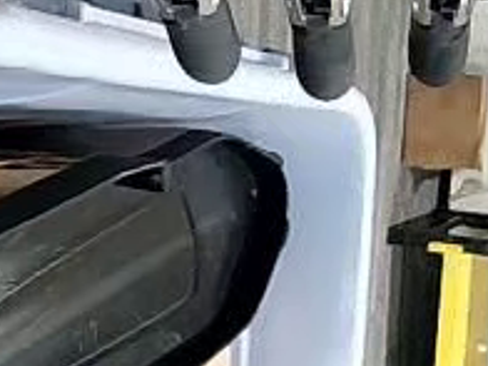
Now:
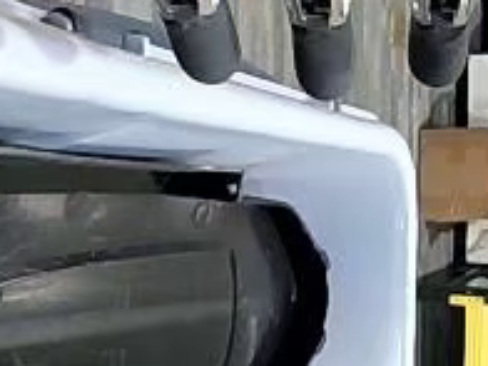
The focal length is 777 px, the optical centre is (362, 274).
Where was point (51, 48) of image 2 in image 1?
out of view
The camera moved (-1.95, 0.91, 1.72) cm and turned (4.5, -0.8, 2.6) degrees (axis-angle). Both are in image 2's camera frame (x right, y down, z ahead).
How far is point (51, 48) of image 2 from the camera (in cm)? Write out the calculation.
In image 1: out of view, so can't triangulate
Depth ≈ 19.0 cm
